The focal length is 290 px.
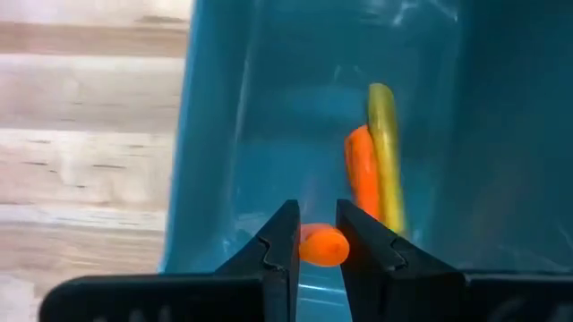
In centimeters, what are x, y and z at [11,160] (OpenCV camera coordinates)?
(-17.2, 0.0, 17.6)

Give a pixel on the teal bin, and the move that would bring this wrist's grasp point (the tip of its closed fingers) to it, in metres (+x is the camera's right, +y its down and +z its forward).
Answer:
[224, 134], offset (-0.047, -0.033, 0.046)

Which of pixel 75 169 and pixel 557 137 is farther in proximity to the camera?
pixel 75 169

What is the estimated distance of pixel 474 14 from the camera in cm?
15.3

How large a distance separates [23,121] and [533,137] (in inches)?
10.68

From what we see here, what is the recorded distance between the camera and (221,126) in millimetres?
150

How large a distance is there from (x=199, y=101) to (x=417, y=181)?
124 mm

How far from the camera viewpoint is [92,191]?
177mm

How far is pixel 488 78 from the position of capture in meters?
0.147

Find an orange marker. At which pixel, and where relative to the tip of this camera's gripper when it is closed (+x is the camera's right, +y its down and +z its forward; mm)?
[323, 245], offset (-1, 6, -24)

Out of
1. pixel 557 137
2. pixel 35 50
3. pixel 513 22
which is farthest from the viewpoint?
pixel 35 50

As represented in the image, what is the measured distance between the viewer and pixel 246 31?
0.511ft

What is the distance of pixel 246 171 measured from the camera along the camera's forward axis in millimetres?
168

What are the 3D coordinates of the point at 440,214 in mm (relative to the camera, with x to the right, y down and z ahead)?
(84, 30, 164)

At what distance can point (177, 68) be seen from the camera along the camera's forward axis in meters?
0.168

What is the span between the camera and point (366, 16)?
0.158m

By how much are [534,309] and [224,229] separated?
0.150 m

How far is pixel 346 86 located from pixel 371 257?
11.6cm

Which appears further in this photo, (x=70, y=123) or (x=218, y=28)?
(x=70, y=123)
